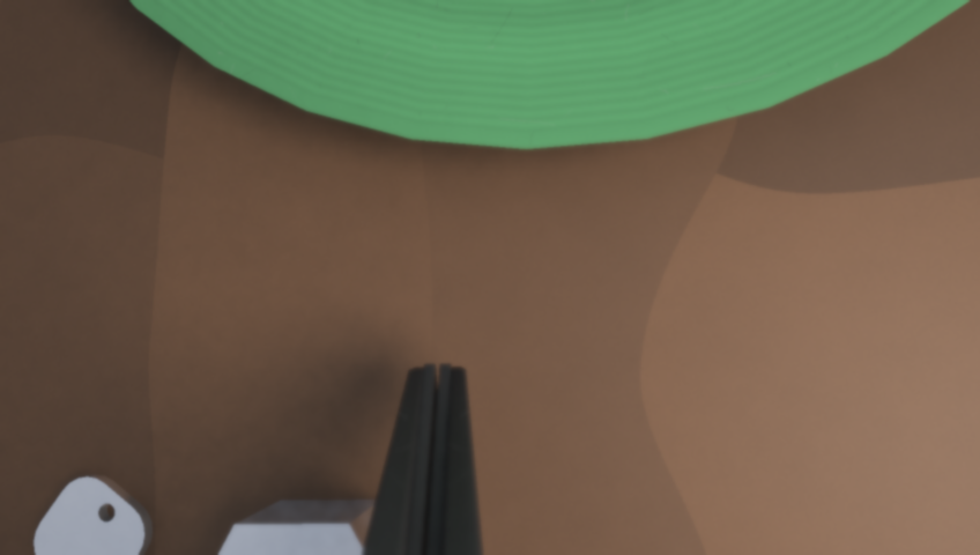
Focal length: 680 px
Camera distance of point (958,319), in m? Roughly is fine. 0.13 m
Along the gripper's pointing direction, would point (307,86) lie beyond a 0.02 m advance? yes
What's the depth to point (911,363), in m? Roughly is fine. 0.13 m
How far do the fingertips need to slide left or right to match up with point (958,319), in m? Roughly is fine. right by 0.10 m
